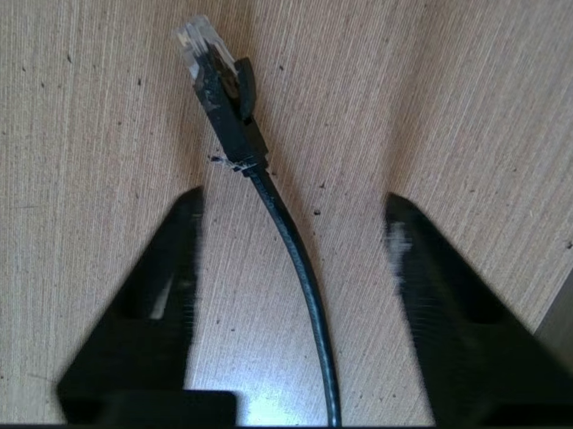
* **the surface at (81, 111) distance from the surface at (511, 245):** 5.8 inches.
* **farther item, the surface at (337, 135) vs the surface at (383, 343):** The surface at (383, 343).
* **Euclidean distance the surface at (337, 135) to the surface at (109, 222):** 3.1 inches.
* **lens-to-surface at (109, 222) distance:** 5.0 inches.
* **Distance (the surface at (383, 343), the surface at (326, 309)):** 1.2 inches.
